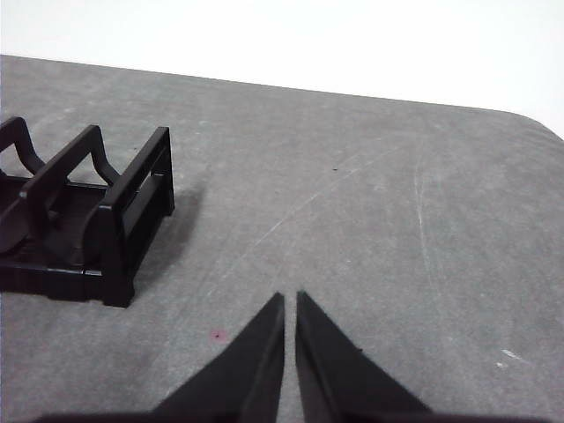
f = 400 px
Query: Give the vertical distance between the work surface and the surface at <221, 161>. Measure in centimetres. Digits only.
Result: 0.0
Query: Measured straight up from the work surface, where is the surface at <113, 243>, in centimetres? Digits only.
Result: 5.1
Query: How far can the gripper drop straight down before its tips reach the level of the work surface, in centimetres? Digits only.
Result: 11.6
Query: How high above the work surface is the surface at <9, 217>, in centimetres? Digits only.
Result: 2.5
